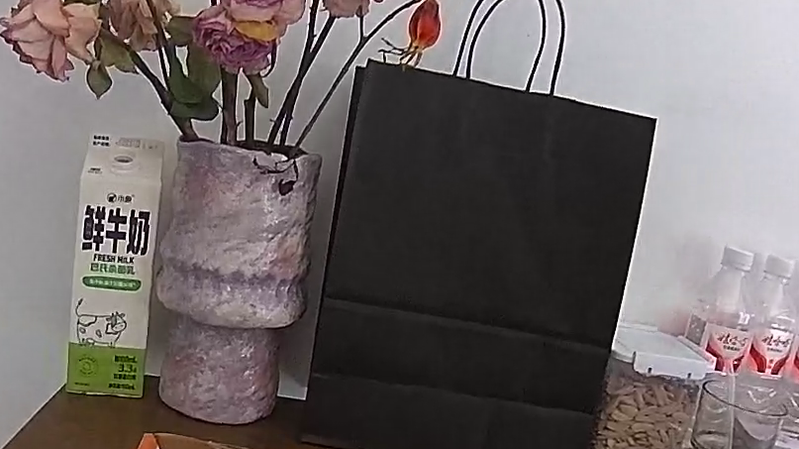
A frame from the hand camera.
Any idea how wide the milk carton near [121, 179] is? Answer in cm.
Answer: ~6.9 centimeters
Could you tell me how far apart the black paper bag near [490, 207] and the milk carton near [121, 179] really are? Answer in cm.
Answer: ~31.3 centimeters
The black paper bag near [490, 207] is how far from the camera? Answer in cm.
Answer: ~59.6 centimeters
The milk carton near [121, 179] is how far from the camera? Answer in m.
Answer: ~0.617 meters
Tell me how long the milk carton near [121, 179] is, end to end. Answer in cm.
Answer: ~23.2 centimeters
